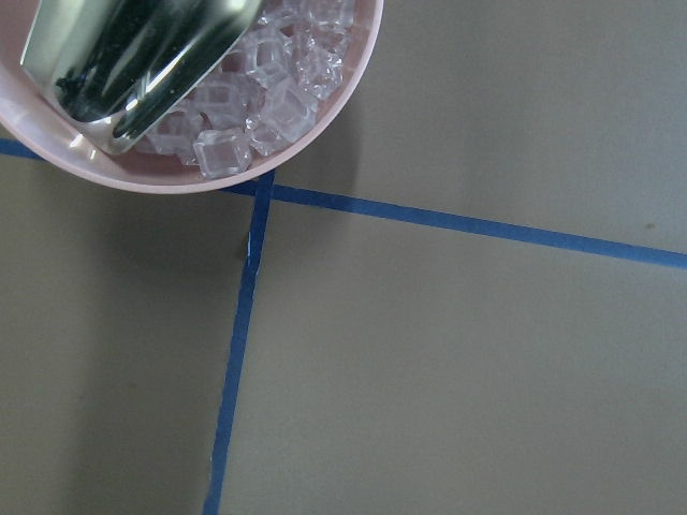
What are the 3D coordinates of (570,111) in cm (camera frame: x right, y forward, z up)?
(15.2, 33.5, 9.8)

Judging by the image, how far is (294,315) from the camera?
12.92 inches

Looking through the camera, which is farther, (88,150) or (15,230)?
(15,230)

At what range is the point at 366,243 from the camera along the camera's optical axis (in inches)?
12.96

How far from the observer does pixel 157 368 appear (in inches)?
12.80

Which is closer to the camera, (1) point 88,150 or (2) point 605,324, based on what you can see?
(1) point 88,150

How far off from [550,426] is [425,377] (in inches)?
3.67

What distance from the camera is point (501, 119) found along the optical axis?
33.2 centimetres

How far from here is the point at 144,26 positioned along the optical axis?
0.794ft

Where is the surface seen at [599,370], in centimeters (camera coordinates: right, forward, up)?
(17.5, 34.0, -7.9)

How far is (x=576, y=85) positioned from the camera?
1.098 feet

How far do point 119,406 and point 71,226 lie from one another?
0.12m

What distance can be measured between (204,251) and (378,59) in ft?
0.56

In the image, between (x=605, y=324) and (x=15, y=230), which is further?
(x=605, y=324)

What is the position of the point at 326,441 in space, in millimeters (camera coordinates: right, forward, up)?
(-12, 331, -124)

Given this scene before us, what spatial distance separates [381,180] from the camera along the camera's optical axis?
329 mm

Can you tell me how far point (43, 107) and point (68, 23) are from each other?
0.04 m

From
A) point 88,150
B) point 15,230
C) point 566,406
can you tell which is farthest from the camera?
point 566,406

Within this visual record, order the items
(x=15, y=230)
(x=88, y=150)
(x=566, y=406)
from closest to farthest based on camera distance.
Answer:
(x=88, y=150)
(x=15, y=230)
(x=566, y=406)

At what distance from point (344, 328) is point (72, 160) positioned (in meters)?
0.18

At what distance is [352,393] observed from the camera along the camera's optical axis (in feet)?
1.09

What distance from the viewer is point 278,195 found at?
32.6 centimetres

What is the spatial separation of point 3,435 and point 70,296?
10.1cm
